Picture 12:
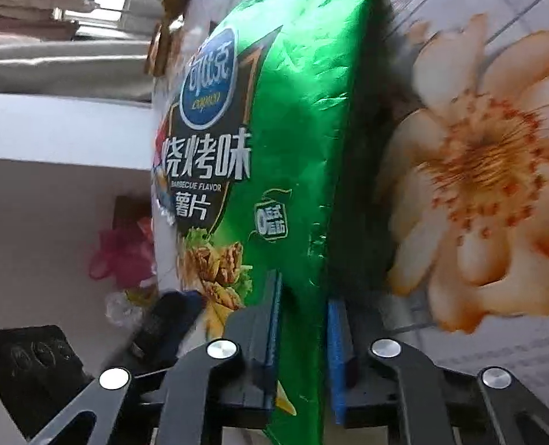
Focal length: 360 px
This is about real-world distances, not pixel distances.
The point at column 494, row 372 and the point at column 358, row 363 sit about 3.1 centimetres from each other.
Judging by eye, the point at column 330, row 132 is 10.3 centimetres from the camera.
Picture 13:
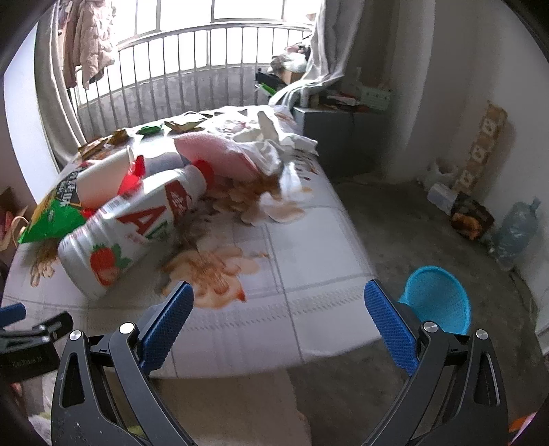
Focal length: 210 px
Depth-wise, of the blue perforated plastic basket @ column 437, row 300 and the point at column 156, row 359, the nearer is the point at column 156, row 359.
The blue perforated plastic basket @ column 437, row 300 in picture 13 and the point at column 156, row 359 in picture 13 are 76.1 centimetres apart.
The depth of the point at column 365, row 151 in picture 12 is 12.6 centimetres.
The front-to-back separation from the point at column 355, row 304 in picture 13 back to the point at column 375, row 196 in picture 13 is 93.4 centimetres.
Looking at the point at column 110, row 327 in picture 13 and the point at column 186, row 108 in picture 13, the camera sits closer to the point at column 110, row 327 in picture 13.
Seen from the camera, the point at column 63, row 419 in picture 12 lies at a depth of 5.6 centimetres.
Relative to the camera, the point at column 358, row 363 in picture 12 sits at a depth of 7.6 centimetres.
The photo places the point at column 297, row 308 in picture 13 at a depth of 16.2 centimetres.
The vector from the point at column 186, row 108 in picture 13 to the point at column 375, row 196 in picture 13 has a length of 197.6 centimetres.
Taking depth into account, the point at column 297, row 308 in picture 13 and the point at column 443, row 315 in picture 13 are 64.6 centimetres apart.
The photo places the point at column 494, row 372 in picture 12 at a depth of 6.1 centimetres.
